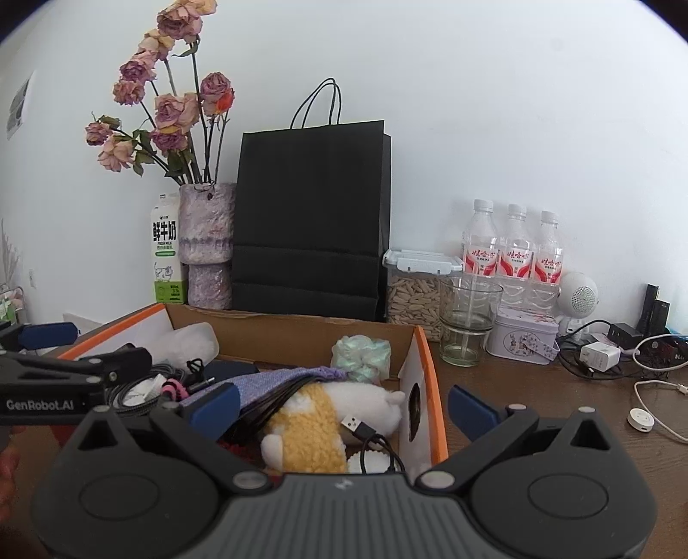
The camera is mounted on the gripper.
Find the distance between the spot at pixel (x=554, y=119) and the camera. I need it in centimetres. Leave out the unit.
41.8

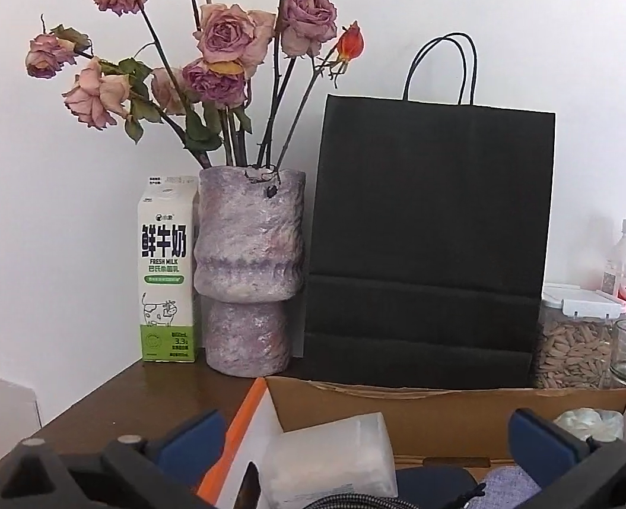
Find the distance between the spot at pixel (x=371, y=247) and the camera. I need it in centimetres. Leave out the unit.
47.2

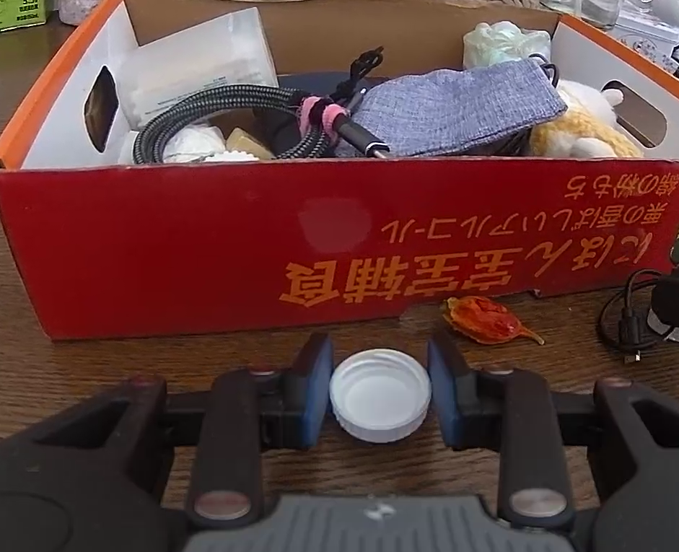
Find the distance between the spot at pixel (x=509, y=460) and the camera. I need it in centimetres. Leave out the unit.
7.2

